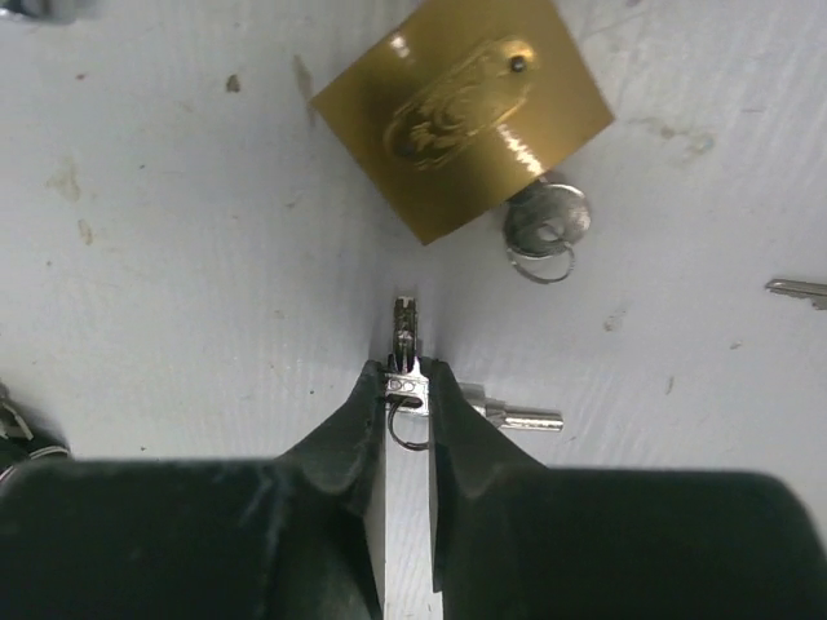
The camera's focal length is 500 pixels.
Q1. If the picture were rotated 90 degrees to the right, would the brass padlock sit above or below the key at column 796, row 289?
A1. above

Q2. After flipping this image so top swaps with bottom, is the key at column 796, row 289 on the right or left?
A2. right

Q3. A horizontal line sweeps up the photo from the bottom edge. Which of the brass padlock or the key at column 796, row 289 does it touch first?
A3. the key

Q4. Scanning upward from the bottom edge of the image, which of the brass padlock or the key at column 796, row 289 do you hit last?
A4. the brass padlock

